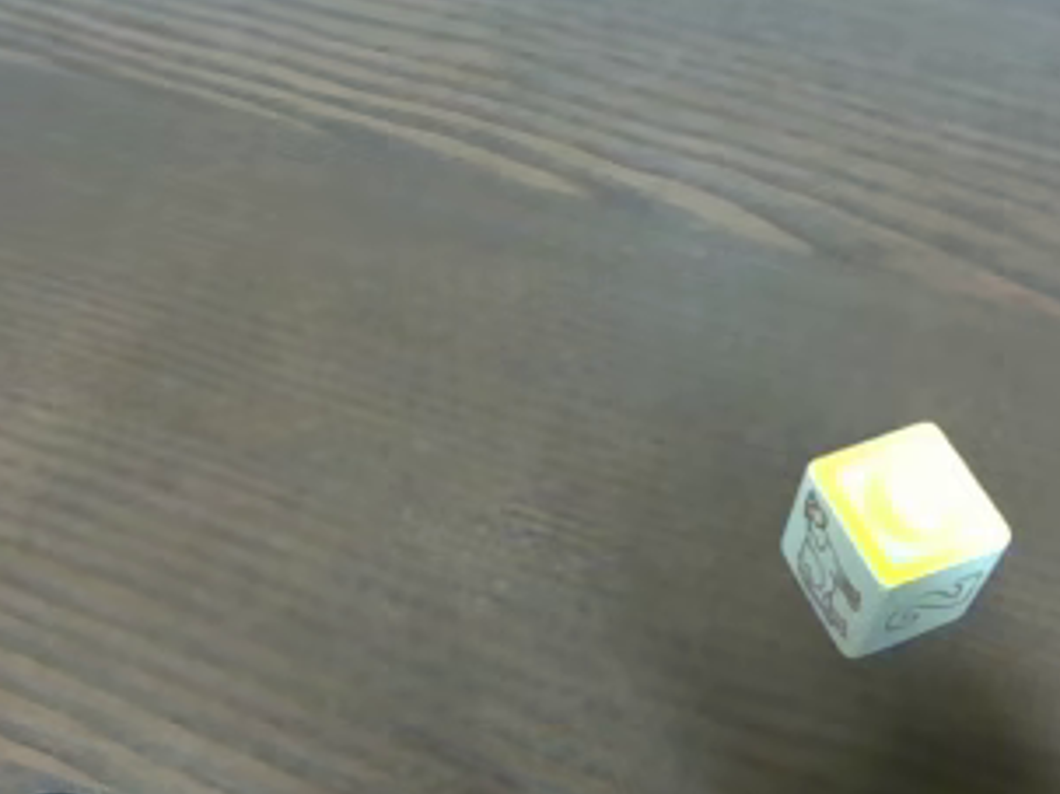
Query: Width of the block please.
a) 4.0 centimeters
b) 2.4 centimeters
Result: a)
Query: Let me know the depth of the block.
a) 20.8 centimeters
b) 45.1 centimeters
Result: a)
